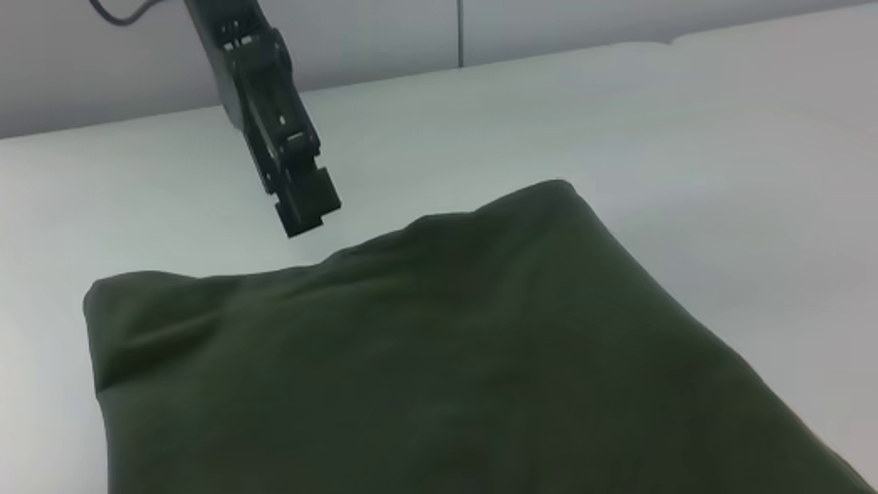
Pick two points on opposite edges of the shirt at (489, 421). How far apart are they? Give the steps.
Real span ≈ 25.8 cm
Endpoints: (104, 421), (803, 421)
Span in pixels = 803 - 104 = 699 px
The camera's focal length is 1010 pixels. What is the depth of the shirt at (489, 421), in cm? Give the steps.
Distance from the camera = focal length * real span / span in pixels = 1010 * 25.8 / 699 = 37.3 cm
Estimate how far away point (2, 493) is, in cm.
37.2
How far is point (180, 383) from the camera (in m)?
0.41
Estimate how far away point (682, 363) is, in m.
0.40
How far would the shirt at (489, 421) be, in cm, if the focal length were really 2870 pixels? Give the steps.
Distance from the camera = focal length * real span / span in pixels = 2870 * 25.8 / 699 = 105.9 cm
